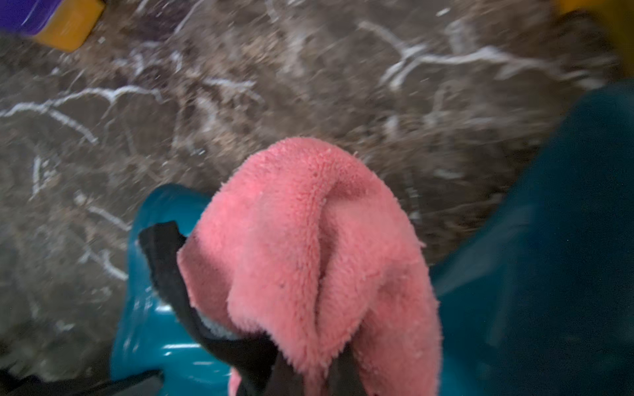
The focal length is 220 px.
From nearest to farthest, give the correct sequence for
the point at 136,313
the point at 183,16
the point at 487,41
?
1. the point at 487,41
2. the point at 136,313
3. the point at 183,16

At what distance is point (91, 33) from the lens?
227 mm

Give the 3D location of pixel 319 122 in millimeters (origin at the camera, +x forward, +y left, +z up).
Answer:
(166, -3, 52)

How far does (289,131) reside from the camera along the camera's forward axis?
0.172 meters

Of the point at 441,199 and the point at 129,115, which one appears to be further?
the point at 129,115

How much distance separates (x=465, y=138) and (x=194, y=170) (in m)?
0.208

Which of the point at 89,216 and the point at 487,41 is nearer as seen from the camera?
the point at 487,41

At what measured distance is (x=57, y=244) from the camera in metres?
0.232

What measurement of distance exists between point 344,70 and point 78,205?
28.8 cm

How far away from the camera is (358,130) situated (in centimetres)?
15.9

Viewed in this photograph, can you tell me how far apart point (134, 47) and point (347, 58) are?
209 mm

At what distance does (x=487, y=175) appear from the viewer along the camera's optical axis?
139 mm

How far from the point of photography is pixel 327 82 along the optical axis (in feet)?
0.543

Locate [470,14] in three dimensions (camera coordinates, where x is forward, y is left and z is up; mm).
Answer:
(144, -101, 111)

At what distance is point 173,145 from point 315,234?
0.180m

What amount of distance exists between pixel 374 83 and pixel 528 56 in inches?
3.60

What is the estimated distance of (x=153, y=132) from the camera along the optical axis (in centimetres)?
20.4

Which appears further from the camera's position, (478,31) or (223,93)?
(223,93)

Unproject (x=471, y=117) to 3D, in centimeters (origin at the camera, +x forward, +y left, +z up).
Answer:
(14.2, -10.0, 4.8)

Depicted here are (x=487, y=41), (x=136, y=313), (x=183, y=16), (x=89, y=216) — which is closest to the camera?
(x=487, y=41)

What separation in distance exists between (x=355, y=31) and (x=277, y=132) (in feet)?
0.290

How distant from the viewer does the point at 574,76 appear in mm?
130

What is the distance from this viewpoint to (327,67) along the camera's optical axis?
0.166m
